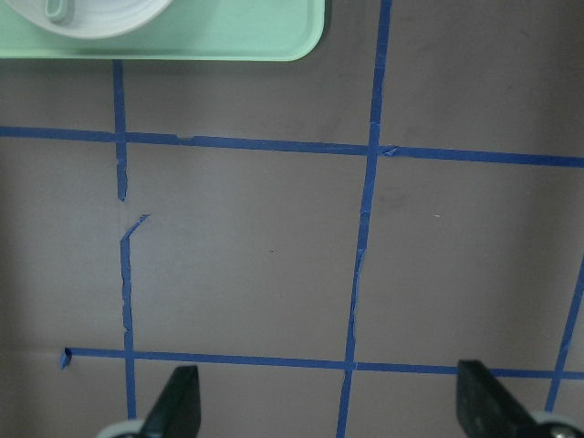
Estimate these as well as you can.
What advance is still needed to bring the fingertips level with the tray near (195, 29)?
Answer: Around 0.238 m to go.
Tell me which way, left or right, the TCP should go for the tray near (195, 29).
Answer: Easy: left.
